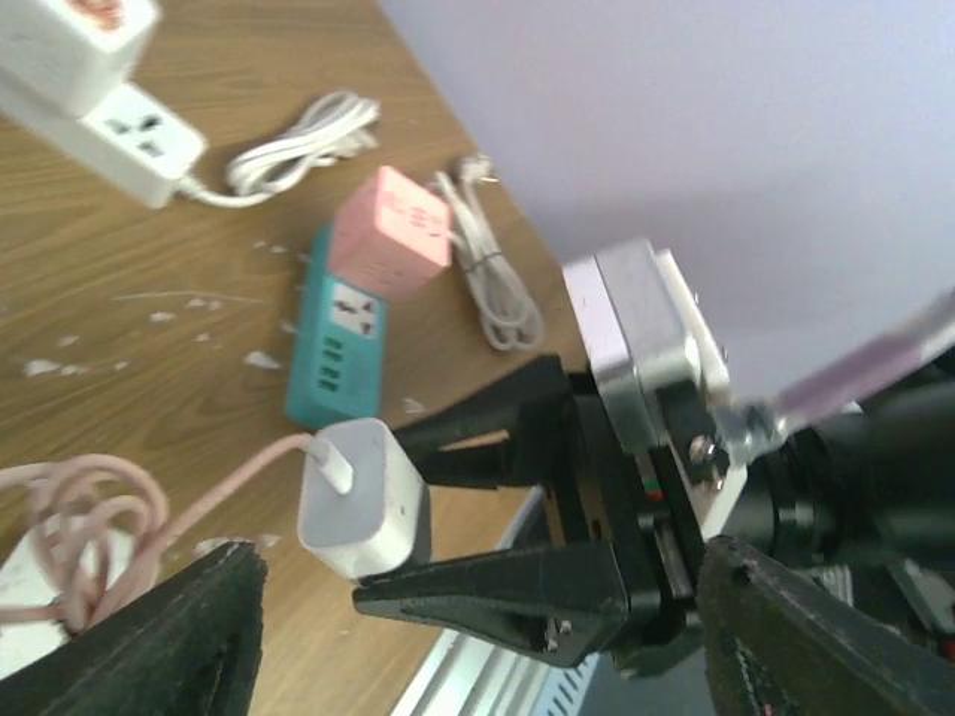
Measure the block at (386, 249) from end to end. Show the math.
Physical size ≈ 8.1 cm
Edges: (361, 288), (425, 189)
Size in the image = √((425 − 361)² + (288 − 189)²) = 118 px
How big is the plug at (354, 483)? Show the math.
Physical size ≈ 4.6 cm
Edges: (339, 424), (378, 573)
Size in the image = √((378 − 339)² + (573 − 424)²) = 154 px
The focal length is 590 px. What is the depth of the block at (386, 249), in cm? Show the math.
Distance = focal length × physical size / size in the image = 590 × 8.1 / 118 = 40.5 cm
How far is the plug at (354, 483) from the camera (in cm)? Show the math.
Distance = focal length × physical size / size in the image = 590 × 4.6 / 154 = 17.6 cm
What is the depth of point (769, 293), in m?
0.67
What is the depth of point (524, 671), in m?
0.41
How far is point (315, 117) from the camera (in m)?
0.47
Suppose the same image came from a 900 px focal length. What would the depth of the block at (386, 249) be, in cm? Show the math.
Distance = focal length × physical size / size in the image = 900 × 8.1 / 118 = 61.8 cm
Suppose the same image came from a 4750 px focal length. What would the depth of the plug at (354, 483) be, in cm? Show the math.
Distance = focal length × physical size / size in the image = 4750 × 4.6 / 154 = 141.9 cm
